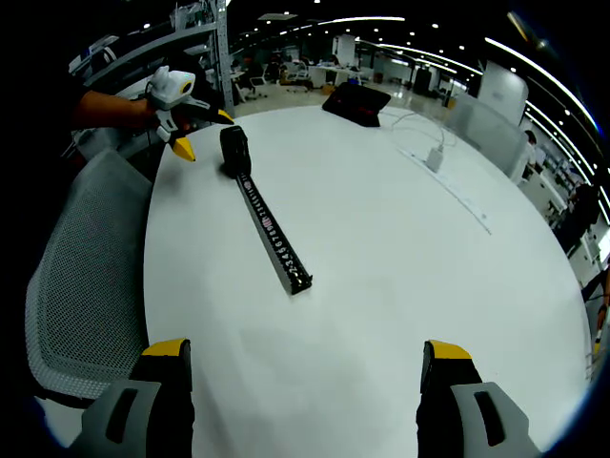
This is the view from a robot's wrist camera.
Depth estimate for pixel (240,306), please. about 0.201 m
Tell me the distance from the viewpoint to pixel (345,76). about 3.167 m
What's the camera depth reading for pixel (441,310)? about 0.200 m
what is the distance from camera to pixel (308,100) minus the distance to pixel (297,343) about 2.629 m
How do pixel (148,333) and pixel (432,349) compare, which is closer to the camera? pixel (432,349)
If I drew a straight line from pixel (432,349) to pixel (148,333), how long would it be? about 0.276 m
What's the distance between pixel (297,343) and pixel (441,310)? about 0.177 m
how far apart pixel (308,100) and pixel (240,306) about 3.607 m
